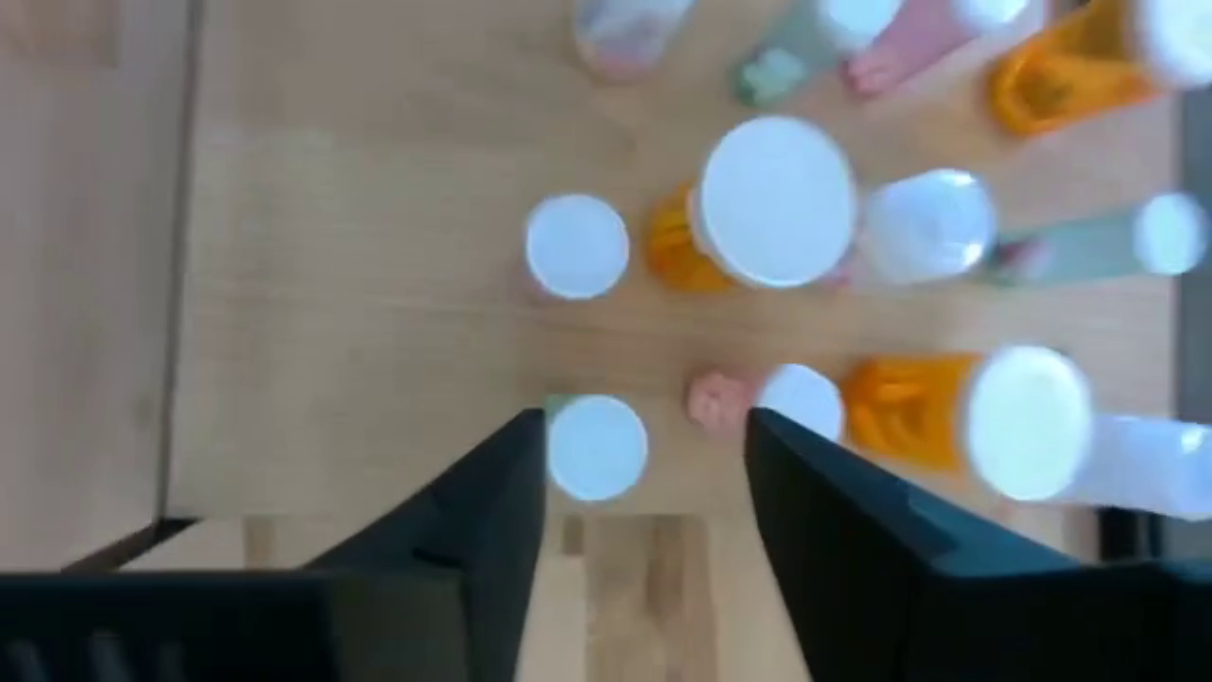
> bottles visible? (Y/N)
Y
